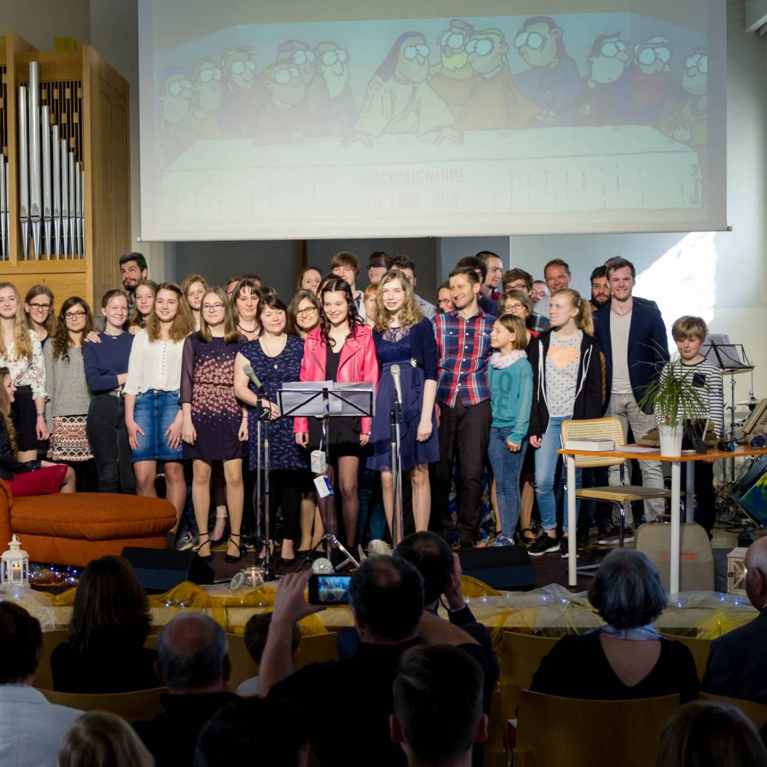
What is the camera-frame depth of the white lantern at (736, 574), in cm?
505.5
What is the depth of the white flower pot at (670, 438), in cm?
550.8
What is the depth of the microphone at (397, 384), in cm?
554.7
